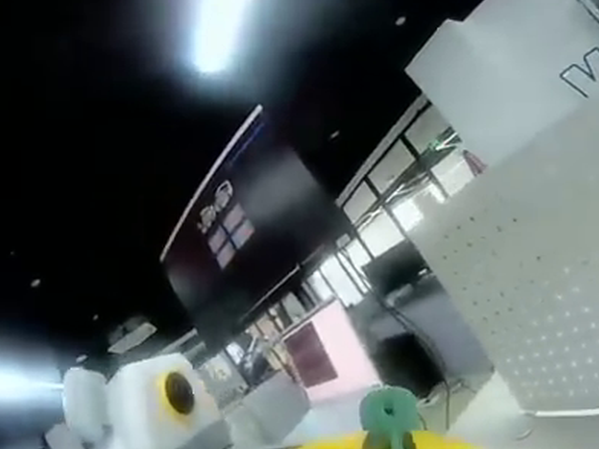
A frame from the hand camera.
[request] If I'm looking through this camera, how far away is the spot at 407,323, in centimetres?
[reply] 254.4 centimetres.
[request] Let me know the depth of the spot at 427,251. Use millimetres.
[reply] 433 millimetres.
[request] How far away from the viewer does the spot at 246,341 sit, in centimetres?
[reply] 507.3 centimetres.
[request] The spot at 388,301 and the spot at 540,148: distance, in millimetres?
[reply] 2868 millimetres.
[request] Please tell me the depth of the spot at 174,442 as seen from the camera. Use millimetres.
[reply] 122 millimetres.
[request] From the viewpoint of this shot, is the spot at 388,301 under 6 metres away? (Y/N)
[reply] Y.
